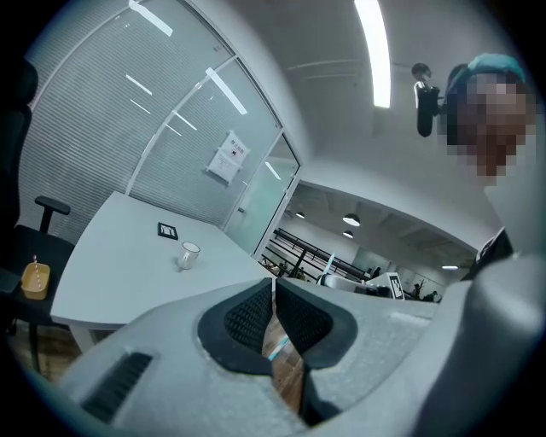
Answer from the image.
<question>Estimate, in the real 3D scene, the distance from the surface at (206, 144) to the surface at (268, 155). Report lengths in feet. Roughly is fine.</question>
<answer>3 ft</answer>
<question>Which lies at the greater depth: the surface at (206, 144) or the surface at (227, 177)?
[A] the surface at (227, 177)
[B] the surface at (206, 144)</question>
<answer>A</answer>
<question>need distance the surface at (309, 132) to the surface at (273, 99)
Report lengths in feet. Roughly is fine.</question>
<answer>4 ft</answer>
